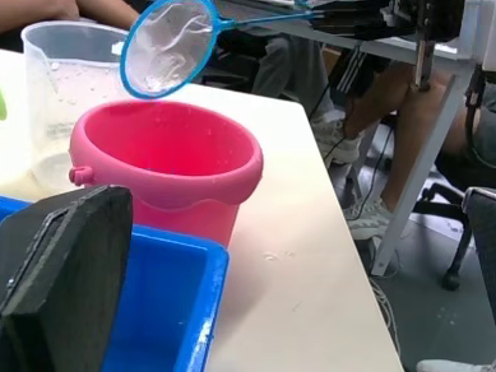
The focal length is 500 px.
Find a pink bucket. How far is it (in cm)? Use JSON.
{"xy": [189, 164], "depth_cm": 35.8}
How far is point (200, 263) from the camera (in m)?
0.238
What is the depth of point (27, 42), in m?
0.342
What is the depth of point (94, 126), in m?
0.310
